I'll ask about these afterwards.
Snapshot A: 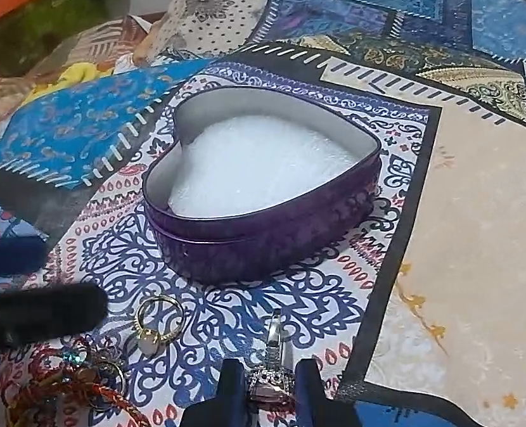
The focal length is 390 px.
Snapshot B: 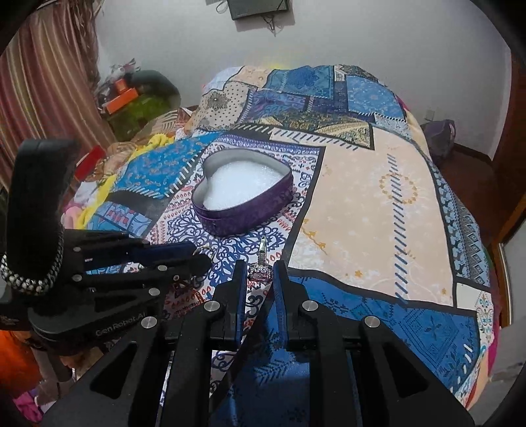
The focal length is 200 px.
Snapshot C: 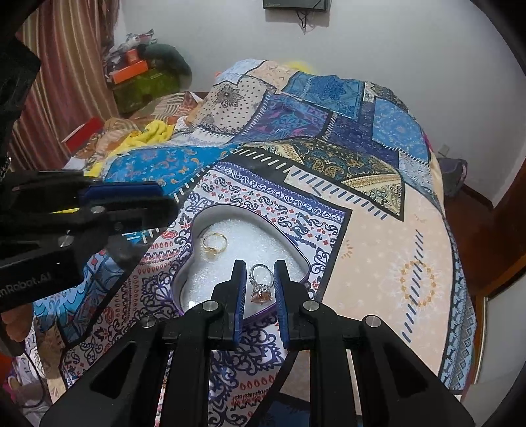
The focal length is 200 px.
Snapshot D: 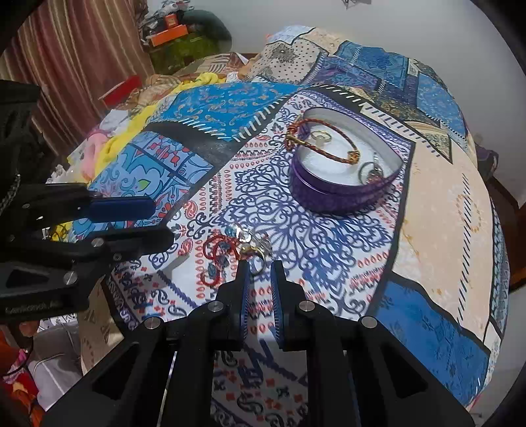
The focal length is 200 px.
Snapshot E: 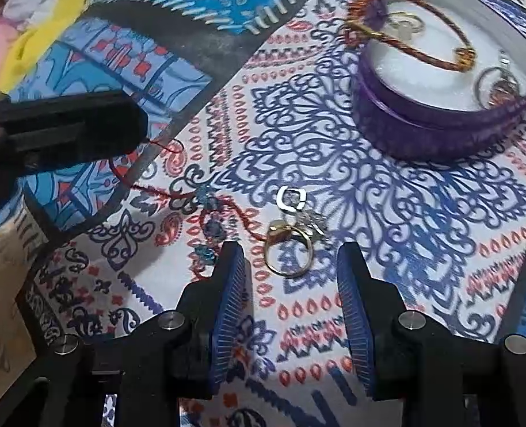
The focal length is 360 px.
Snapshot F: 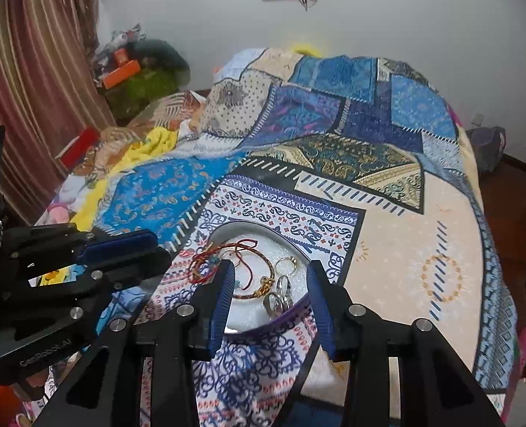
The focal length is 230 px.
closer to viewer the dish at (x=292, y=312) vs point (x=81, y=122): the dish at (x=292, y=312)
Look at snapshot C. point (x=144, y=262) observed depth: 7.0 inches
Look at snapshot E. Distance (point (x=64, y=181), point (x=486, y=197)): 8.0 inches
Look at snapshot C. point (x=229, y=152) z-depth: 11.3 inches
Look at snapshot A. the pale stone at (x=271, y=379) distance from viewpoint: 4.4 inches
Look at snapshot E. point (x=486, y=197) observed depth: 4.9 inches
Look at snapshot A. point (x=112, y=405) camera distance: 4.7 inches
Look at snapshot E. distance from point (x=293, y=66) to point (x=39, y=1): 31.1 inches
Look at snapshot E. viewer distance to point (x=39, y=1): 23.3 inches
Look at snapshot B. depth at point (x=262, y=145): 11.2 inches
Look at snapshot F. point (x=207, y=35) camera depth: 47.2 inches
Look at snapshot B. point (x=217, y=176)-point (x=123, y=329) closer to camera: point (x=123, y=329)
